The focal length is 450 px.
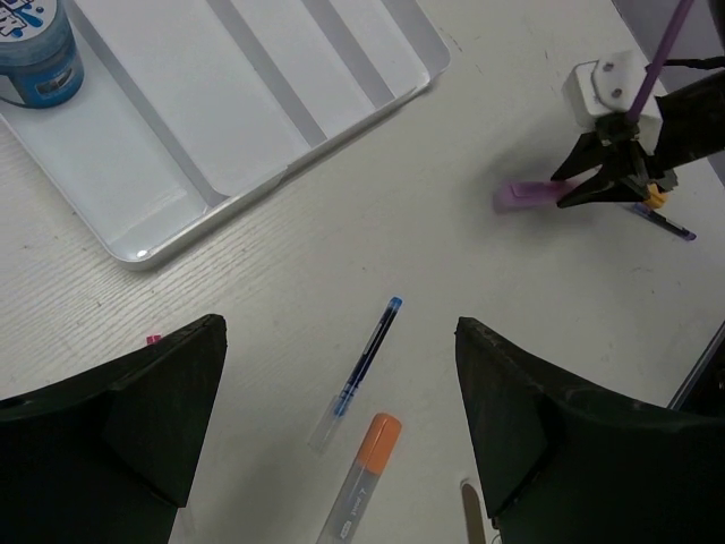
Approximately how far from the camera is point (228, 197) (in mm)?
312

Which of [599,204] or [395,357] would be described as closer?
[395,357]

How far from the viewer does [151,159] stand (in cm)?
33.3

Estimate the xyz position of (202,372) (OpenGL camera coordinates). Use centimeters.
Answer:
(-4.4, -2.8, -12.8)

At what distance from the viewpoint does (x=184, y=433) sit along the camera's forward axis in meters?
0.115

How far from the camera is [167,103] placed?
0.342 metres

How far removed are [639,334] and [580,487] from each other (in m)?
0.532

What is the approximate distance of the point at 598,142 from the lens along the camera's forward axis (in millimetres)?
384

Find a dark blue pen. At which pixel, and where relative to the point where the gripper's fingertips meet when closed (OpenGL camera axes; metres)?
(363,368), offset (0.013, -0.060, -0.221)

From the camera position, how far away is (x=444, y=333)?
0.410 metres

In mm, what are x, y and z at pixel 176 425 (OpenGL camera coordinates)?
(-44, -37, -110)

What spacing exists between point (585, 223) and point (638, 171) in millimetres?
171

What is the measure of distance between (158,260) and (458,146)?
30.3 cm

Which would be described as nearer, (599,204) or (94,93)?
(94,93)

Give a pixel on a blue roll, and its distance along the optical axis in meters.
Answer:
[41,50], 0.263 meters

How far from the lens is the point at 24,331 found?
0.291 metres

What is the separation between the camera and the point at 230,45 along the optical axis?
0.368 metres

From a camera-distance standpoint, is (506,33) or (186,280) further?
(506,33)

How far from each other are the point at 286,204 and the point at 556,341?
30.8 centimetres

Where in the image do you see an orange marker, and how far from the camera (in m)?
(363, 482), 0.358 m
